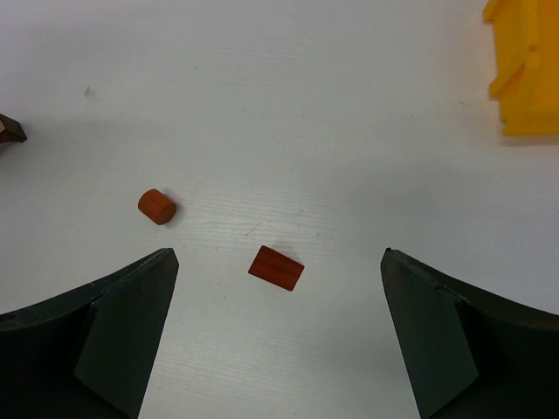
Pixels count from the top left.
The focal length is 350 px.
Prompt: gripper pushed 230 millimeters where it points... still short of the reddish-brown wooden block near (272, 266)? Reply YES or NO.
Response: NO

Prompt: What's the horizontal offset of the reddish-brown wooden block near (272, 266) from the tool tip in this view? (in millimetres) No need to be exact.
Response: Left by 4 millimeters

